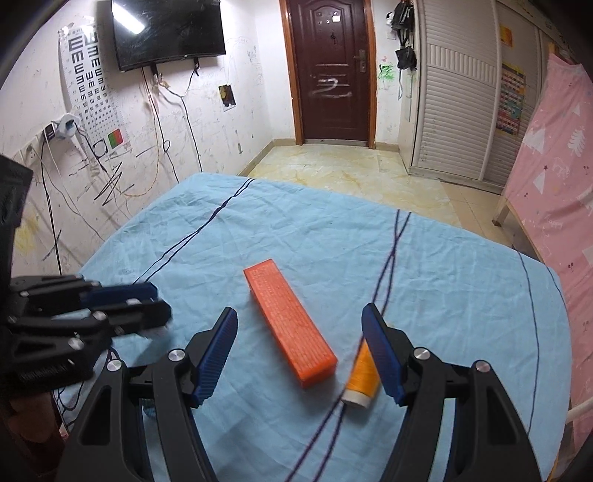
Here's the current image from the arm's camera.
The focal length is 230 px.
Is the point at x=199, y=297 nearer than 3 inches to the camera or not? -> No.
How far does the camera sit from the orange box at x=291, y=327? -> The depth is 5.1 inches.
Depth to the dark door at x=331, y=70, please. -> It's about 69.6 inches away.
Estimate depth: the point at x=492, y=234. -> Close to 47.6 inches.
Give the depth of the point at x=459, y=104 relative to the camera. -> Roughly 46.8 inches from the viewpoint.
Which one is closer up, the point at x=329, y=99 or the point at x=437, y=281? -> The point at x=437, y=281, by the look of it.
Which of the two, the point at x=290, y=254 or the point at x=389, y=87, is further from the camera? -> That's the point at x=389, y=87.
